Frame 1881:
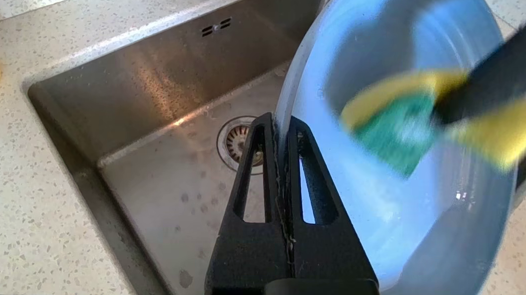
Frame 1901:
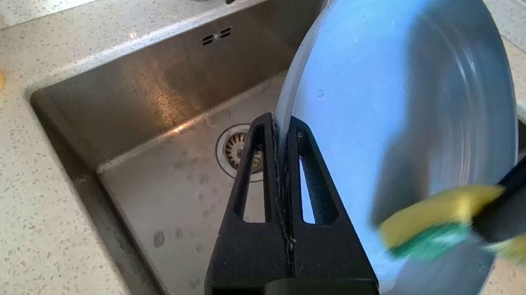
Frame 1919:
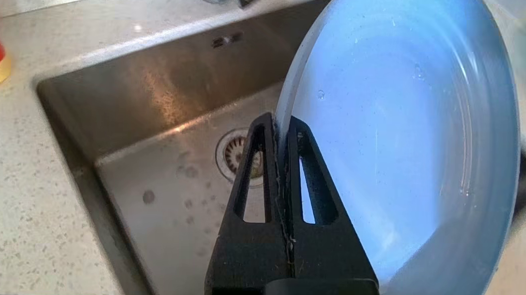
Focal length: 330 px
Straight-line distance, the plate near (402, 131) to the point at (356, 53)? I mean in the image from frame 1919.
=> 6.1cm.
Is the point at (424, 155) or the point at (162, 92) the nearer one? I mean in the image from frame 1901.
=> The point at (424, 155).
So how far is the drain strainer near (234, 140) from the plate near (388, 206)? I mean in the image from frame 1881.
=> 40.2cm.
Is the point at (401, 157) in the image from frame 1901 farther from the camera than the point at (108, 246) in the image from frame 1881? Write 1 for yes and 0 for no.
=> 0
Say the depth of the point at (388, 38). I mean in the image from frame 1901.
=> 17.3cm.
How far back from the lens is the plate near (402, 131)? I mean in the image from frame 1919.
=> 19.8cm.
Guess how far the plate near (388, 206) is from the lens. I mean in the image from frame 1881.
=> 19.7cm.
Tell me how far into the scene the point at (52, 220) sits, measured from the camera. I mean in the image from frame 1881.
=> 26.8cm.
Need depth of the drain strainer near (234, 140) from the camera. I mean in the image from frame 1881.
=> 57.7cm.
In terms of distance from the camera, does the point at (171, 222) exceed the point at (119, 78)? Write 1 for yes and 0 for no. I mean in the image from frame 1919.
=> 1
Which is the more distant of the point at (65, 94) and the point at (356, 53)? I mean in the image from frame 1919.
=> The point at (65, 94).
